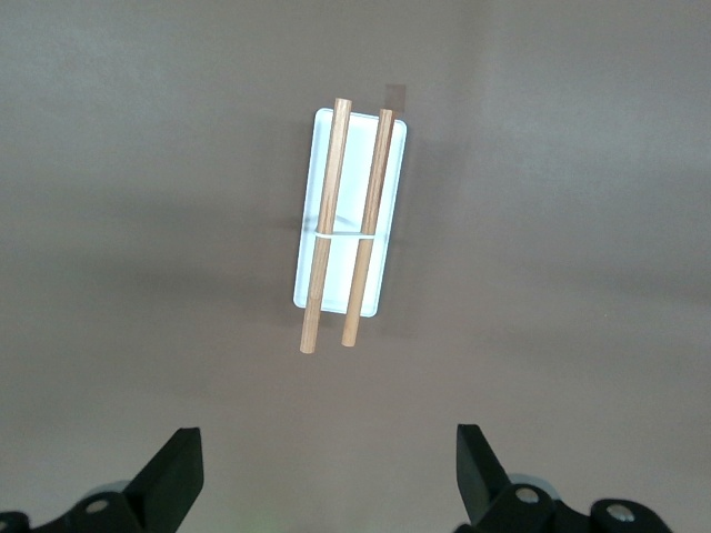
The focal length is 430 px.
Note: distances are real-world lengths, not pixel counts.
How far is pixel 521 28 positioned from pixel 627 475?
62.2 cm

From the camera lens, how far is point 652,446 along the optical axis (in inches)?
23.92

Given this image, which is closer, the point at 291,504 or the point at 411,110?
the point at 411,110

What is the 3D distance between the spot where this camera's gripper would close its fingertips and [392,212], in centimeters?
38.7

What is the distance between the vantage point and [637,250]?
0.537 metres

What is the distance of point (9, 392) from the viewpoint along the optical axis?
1.904 feet

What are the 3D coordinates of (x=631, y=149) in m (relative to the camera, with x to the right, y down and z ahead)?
(0.324, -0.145, 0.507)

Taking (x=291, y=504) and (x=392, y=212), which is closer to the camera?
(x=392, y=212)

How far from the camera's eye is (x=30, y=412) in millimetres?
588

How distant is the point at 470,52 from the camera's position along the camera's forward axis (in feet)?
1.578

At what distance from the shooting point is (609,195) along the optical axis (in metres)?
0.521

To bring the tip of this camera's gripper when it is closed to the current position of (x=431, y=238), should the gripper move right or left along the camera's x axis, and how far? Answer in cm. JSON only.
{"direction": "right", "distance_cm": 10.0}

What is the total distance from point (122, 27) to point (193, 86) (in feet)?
0.314

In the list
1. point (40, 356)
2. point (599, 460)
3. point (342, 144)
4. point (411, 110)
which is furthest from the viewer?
point (599, 460)

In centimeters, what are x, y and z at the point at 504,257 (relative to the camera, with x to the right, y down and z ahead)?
(18.3, -1.8, 53.9)

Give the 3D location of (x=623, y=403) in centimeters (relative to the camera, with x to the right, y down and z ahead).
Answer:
(36.6, 18.3, 59.0)

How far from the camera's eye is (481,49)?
0.480 m

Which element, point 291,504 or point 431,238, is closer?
point 431,238

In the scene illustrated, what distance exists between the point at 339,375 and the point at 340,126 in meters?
0.338

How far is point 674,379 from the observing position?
0.581 m

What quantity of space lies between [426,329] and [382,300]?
69 millimetres

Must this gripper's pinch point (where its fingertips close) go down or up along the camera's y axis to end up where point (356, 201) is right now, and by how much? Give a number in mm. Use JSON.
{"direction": "up", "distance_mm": 145}

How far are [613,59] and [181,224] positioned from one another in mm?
541

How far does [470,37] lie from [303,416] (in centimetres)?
51.8

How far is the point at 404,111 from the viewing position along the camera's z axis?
0.496 m

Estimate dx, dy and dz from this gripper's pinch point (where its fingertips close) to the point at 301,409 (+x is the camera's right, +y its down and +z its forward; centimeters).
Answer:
(-6.9, 12.7, 42.7)

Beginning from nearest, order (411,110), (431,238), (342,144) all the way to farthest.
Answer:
(342,144), (411,110), (431,238)
